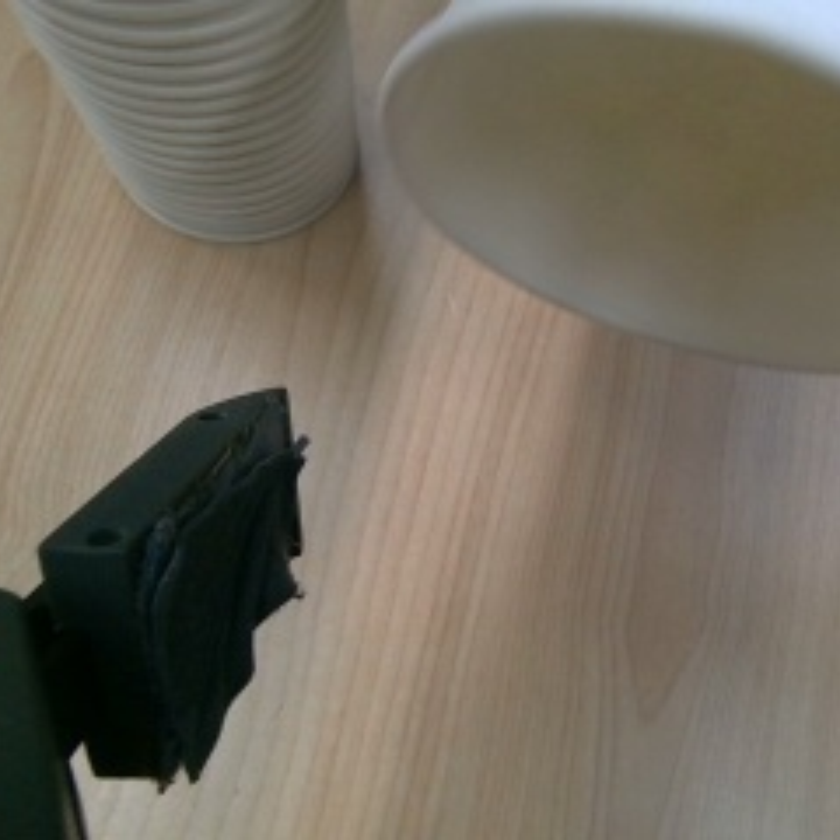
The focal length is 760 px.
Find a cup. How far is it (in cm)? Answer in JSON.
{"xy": [208, 85], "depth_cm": 16.3}
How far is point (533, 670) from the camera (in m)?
0.20
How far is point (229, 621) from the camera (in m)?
0.08
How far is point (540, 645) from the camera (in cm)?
20.6
